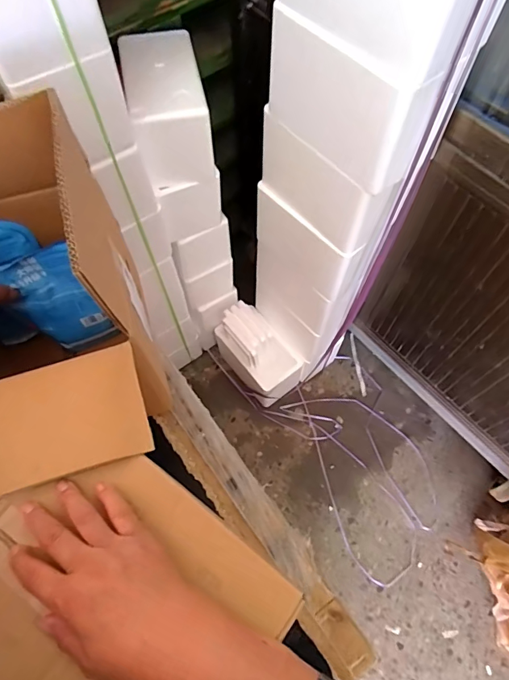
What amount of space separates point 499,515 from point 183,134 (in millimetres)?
1341

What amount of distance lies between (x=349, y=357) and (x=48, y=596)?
134.2 cm

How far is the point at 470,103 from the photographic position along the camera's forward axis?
722mm

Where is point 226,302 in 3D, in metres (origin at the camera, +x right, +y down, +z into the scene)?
(-0.086, -0.116, 1.341)

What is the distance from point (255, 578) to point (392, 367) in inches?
42.73

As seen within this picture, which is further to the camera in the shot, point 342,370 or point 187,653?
point 342,370

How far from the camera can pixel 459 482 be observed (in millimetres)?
1342

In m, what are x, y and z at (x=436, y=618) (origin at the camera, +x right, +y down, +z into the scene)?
(0.519, 0.794, 1.187)

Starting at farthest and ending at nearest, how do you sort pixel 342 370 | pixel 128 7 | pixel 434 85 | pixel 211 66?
pixel 342 370, pixel 211 66, pixel 128 7, pixel 434 85

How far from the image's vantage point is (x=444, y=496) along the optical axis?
134.0cm

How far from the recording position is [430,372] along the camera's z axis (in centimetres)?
118.4

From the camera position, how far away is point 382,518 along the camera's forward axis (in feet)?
4.328

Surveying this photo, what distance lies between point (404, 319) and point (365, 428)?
46.7 centimetres

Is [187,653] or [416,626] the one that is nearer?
[187,653]

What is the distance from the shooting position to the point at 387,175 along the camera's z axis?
714mm

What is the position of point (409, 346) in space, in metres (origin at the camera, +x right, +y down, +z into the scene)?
(0.434, 0.019, 1.195)

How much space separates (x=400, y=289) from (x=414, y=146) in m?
0.442

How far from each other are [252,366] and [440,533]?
77.8 cm

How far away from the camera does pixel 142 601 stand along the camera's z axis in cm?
29.5

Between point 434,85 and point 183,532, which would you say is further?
point 434,85

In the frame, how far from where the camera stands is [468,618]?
118.7 cm

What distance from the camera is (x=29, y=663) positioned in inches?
12.83

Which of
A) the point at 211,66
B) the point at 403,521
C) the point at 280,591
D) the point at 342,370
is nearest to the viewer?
the point at 280,591
